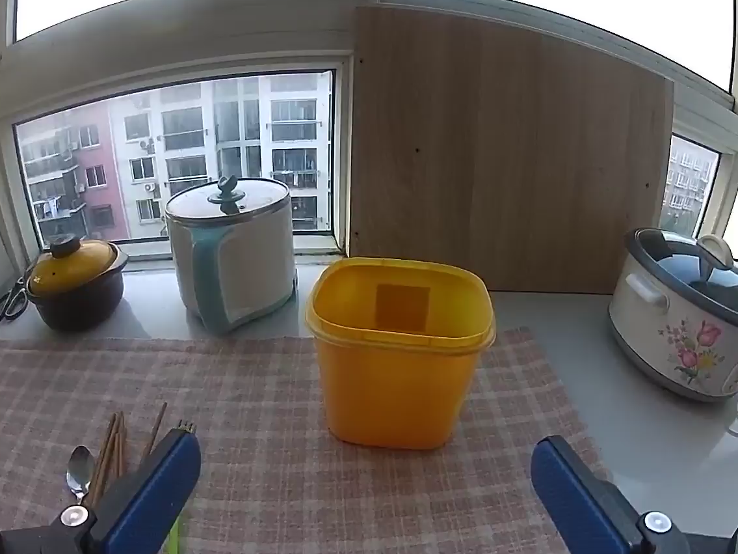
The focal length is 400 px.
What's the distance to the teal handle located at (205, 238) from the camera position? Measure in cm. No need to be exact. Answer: 42
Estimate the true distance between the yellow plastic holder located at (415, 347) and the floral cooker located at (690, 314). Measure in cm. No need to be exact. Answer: 36
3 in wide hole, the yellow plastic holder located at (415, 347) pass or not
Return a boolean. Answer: False
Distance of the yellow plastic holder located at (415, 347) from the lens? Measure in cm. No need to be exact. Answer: 27
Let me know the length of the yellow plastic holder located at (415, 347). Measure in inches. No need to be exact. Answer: 7
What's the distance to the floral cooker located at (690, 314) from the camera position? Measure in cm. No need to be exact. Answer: 35
